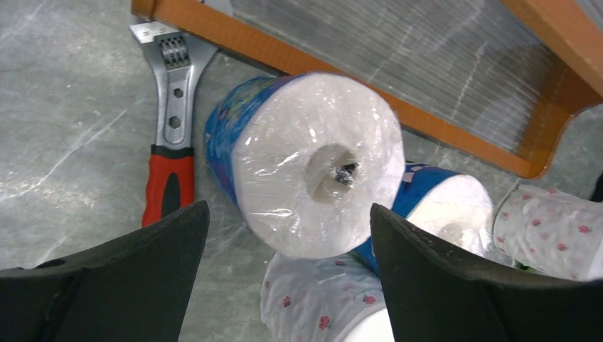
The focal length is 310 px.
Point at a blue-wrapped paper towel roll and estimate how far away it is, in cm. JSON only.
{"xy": [304, 132], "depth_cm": 16.1}
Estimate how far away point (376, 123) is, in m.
0.178
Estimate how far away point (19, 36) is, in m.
0.180
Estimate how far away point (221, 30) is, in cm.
20.4
